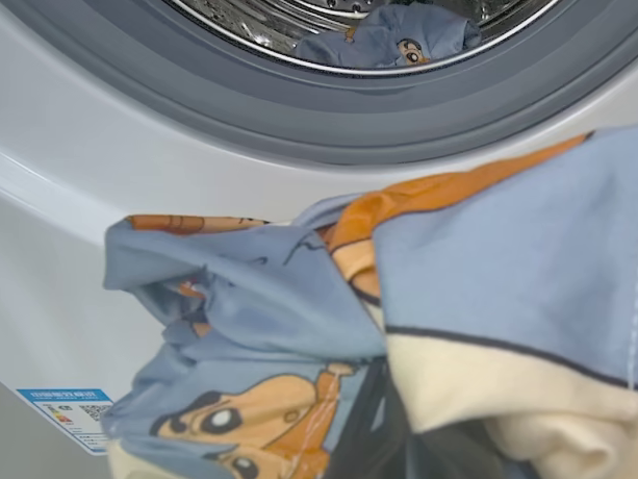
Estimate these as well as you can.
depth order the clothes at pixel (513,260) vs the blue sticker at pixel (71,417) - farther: blue sticker
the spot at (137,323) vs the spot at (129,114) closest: spot at (129,114)
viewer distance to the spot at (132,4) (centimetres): 24.3
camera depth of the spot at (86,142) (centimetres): 25.4
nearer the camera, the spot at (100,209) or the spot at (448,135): spot at (448,135)
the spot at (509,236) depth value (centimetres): 7.8
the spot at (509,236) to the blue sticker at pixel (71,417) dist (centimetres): 42.9
